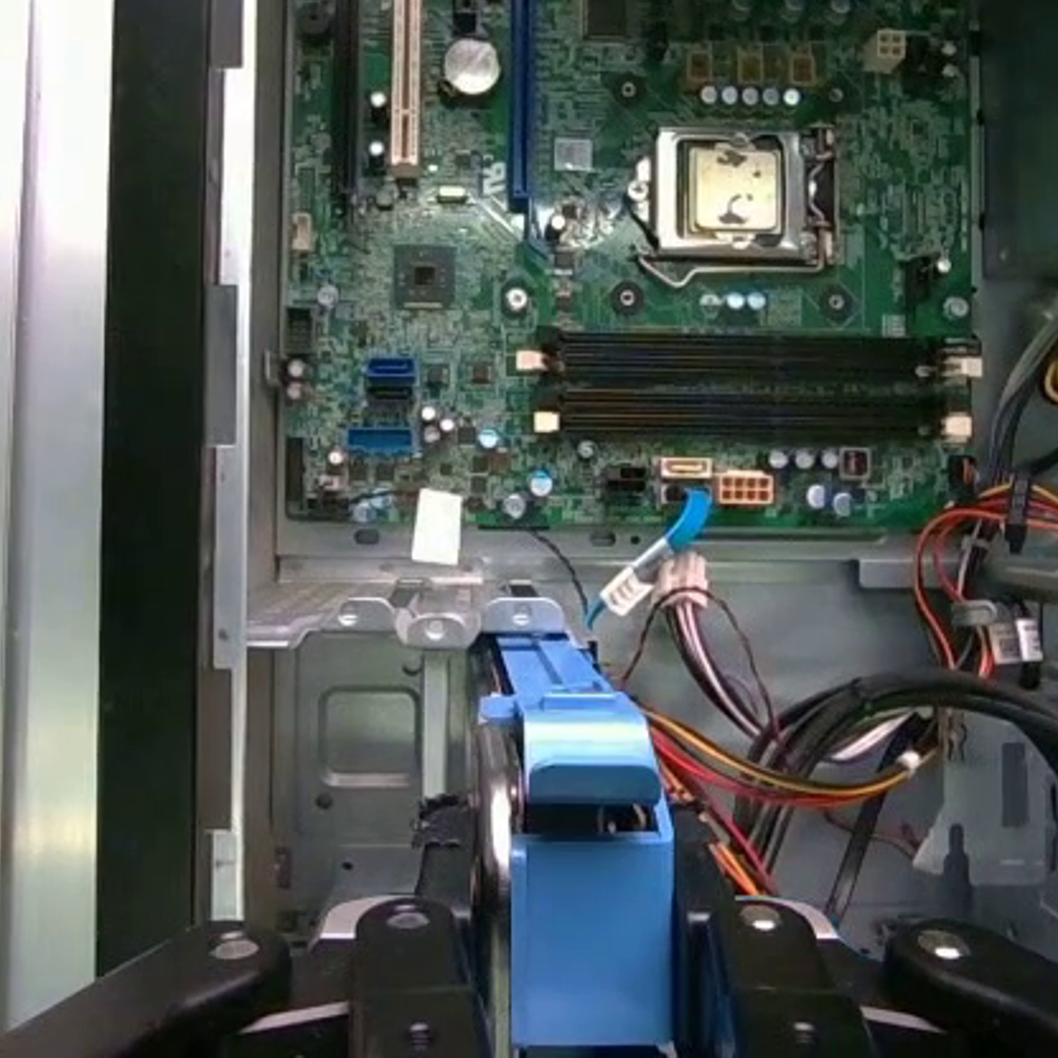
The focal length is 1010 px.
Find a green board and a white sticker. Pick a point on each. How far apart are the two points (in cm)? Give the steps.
Green board: at (761, 3), depth: about 36.4 cm
White sticker: at (441, 509), depth: about 30.5 cm
Gap across the image: about 21.3 cm
Depth gap = 36.4 - 30.5 = 5.9 cm
Straight-line distance = sqrt(gap across the image^2 + depth gap^2) = sqrt(21.3^2 + 5.9^2) = 22.1 cm
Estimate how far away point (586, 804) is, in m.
0.132
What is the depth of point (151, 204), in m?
0.199
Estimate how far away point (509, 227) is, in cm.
35.9
